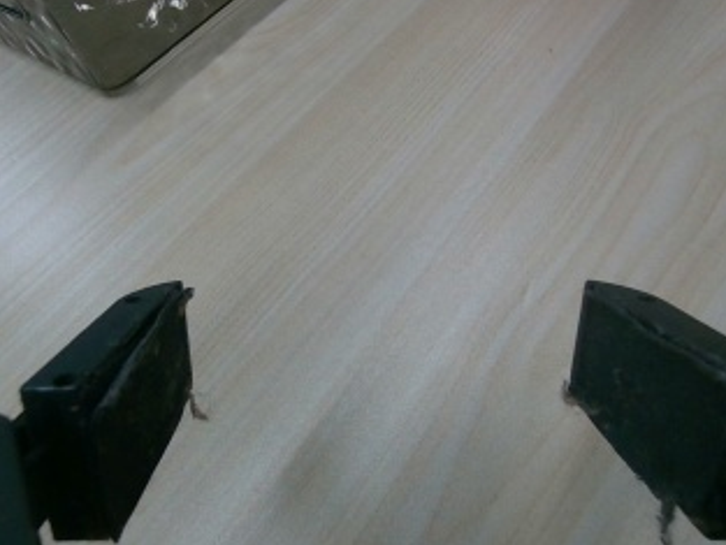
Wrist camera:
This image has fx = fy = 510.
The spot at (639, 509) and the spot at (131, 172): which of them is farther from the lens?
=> the spot at (131, 172)
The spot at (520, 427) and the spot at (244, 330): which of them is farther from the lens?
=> the spot at (244, 330)
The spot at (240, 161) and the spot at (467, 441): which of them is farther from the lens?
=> the spot at (240, 161)
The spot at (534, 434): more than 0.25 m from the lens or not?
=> no
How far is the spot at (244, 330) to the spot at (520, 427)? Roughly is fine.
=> 0.08 m
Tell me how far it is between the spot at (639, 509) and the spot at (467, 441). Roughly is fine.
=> 0.04 m
